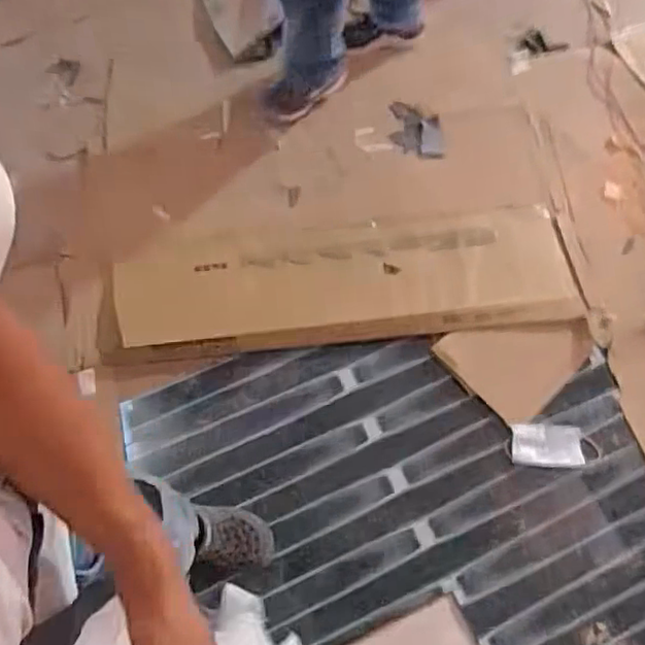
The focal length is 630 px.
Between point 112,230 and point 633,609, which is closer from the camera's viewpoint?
point 633,609

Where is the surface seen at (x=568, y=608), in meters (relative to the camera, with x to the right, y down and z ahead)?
(0.538, 0.626, 1.383)

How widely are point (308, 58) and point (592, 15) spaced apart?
2.937ft

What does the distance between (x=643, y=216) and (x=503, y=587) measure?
102.6cm

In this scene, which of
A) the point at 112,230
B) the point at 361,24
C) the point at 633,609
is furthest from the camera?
the point at 361,24

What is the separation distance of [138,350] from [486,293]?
0.89 metres

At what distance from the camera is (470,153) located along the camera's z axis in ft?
5.80

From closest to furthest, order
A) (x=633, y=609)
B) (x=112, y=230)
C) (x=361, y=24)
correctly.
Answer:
(x=633, y=609), (x=112, y=230), (x=361, y=24)

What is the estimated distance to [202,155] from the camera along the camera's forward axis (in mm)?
1776

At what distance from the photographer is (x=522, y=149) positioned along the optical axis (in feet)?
5.72

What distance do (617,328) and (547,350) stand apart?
184 millimetres

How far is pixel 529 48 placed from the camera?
187.9 cm

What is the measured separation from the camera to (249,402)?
1547mm

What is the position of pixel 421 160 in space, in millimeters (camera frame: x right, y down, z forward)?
(278, -454, 1767)

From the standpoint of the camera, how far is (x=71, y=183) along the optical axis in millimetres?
1722

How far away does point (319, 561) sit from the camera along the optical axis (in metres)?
1.37

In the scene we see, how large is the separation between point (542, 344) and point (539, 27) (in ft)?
3.29

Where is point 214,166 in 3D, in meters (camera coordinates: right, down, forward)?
(-0.301, -0.437, 1.769)

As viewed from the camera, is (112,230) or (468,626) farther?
(112,230)

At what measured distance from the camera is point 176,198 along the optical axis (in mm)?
1712

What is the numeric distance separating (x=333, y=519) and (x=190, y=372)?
492 mm

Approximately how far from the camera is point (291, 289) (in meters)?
1.65
